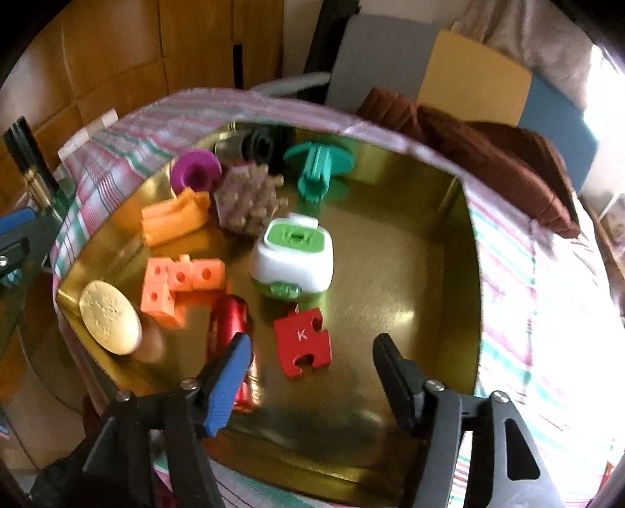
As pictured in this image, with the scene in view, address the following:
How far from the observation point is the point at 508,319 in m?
0.18

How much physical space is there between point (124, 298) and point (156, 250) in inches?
2.68

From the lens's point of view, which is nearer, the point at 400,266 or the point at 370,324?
the point at 370,324

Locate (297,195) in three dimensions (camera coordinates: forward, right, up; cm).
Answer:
(23.9, -1.4, 8.1)

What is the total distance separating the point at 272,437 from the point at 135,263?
186mm

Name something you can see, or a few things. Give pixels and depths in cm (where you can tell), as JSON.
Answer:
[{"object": "purple ring", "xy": [195, 172]}, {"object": "gold metal tray", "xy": [449, 274], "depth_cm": 17.9}, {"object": "red cylinder", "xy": [229, 328], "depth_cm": 13.2}]

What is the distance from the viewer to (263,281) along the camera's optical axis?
133 millimetres

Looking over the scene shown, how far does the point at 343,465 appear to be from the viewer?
0.11 metres

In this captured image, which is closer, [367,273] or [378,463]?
[378,463]

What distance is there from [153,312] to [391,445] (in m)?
0.18

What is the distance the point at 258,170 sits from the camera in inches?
6.49

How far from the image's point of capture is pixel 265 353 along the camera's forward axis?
0.500ft

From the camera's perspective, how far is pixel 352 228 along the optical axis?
21.8cm

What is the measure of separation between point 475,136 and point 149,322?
53.4 cm

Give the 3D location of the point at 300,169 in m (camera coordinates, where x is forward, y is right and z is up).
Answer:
(0.246, -0.011, 0.114)

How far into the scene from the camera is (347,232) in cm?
21.4

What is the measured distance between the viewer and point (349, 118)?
1.249 feet
